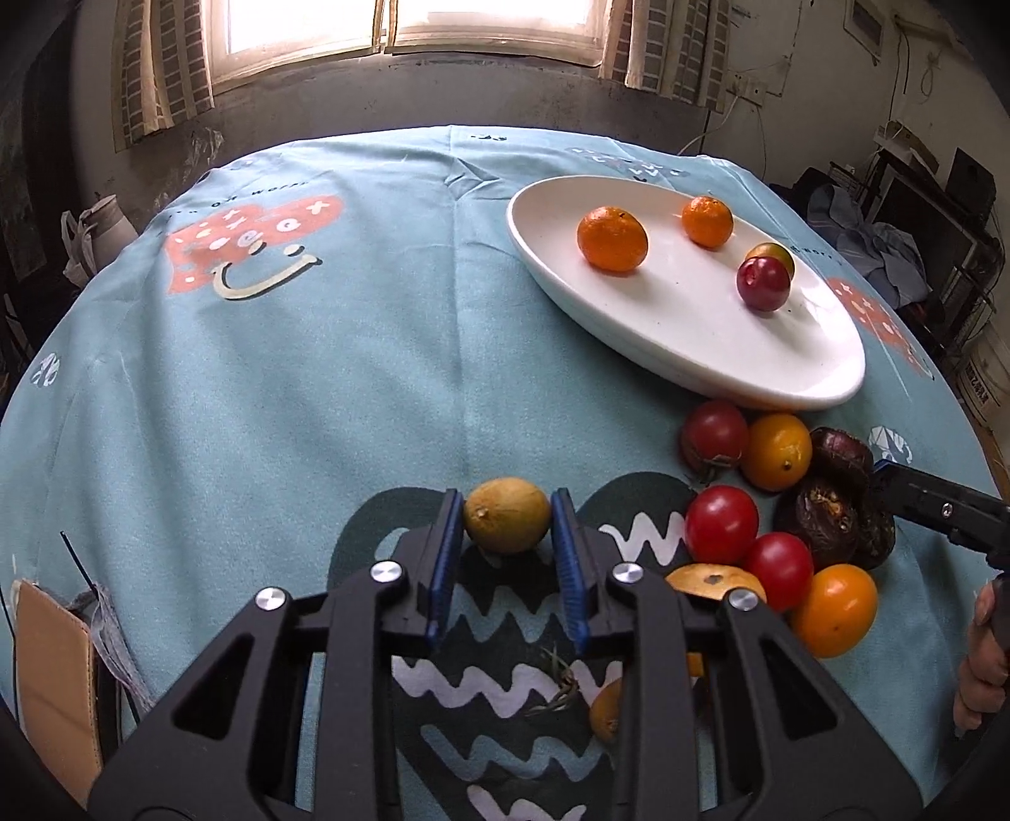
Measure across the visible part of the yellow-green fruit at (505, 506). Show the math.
Physical span ~ 2.4 cm
Endpoints: (502, 477), (512, 554)
Span in the image = sqrt((512 - 502)**2 + (554 - 477)**2) = 78 px
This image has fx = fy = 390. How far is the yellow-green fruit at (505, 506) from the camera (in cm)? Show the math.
Distance from the camera = focal length * physical span / span in the image = 390 * 2.4 / 78 = 12.0 cm
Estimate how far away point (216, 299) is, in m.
0.174
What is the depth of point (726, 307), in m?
0.220
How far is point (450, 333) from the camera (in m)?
0.182
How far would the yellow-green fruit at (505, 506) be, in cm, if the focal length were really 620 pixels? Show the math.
Distance from the camera = focal length * physical span / span in the image = 620 * 2.4 / 78 = 19.1 cm
